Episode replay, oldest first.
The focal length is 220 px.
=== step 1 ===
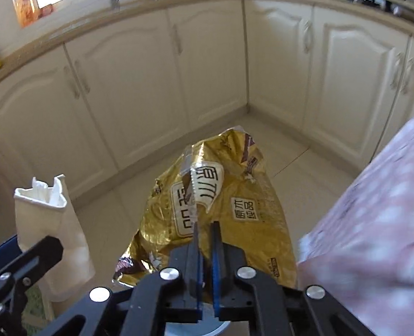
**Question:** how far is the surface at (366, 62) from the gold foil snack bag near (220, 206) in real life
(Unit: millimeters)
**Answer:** 864 millimetres

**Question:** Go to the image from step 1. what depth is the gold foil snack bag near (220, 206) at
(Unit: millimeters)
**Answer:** 134 millimetres

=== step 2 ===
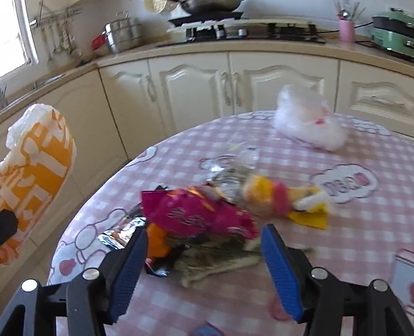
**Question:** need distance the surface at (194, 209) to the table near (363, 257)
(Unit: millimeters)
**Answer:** 153 millimetres

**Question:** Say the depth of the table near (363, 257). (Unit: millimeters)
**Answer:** 148 millimetres

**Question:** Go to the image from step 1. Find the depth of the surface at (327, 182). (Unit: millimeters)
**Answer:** 957 millimetres

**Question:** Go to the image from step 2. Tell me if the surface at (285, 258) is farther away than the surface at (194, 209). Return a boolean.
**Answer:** false

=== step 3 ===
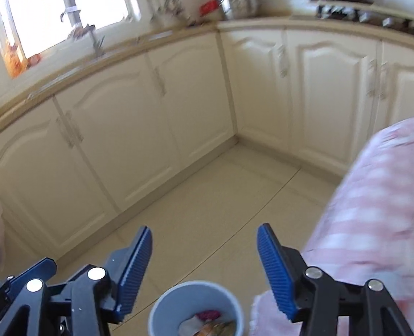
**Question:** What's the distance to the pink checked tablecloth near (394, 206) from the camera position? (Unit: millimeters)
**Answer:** 121 millimetres

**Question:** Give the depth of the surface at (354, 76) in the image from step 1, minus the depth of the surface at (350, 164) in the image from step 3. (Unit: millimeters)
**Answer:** -196 millimetres

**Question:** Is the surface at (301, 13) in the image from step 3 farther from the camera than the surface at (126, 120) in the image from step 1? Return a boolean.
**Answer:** true

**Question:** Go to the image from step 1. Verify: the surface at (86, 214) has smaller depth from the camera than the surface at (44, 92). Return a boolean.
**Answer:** false

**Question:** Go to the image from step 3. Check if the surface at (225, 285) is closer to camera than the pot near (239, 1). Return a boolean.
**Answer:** true

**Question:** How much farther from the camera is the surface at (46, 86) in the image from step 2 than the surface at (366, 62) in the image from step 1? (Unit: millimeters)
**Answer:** 240 millimetres

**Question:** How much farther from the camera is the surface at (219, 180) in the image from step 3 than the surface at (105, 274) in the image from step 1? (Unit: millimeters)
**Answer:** 477 millimetres

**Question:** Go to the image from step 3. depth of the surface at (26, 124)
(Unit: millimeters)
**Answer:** 619 millimetres

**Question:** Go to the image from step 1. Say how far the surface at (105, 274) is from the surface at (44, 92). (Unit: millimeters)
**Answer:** 741 millimetres

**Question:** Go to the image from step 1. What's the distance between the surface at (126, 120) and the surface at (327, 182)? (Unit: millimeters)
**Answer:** 971 millimetres

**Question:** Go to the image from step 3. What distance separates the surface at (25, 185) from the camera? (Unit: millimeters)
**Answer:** 687 millimetres

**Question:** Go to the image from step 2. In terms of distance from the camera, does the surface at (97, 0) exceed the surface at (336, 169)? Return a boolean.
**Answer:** true

